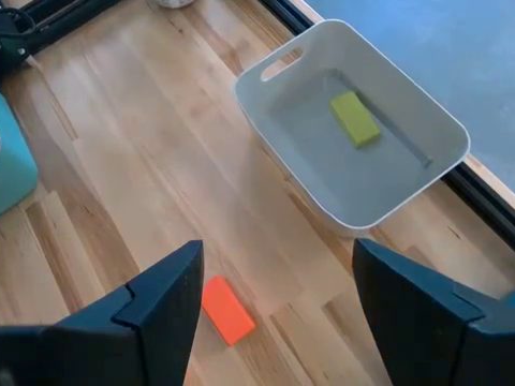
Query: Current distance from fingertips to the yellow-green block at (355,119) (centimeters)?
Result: I'd put it at 31.6 centimeters.
